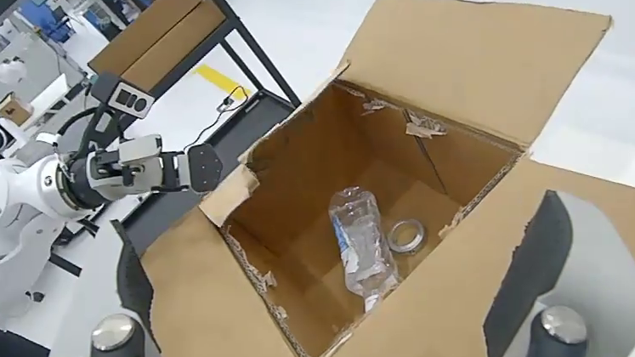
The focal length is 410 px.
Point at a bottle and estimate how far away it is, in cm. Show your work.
Location: (360, 241)
Endpoints: (340, 254), (385, 240)
Size in the image = √((385 − 340)² + (254 − 240)²) = 47 px
True size ≈ 5.7 cm
Depth = focal length × true size ÷ size in the image = 410 × 5.7 ÷ 47 = 49.7 cm
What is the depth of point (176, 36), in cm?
96.9
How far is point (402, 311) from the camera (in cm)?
28.7
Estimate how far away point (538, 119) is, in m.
0.32
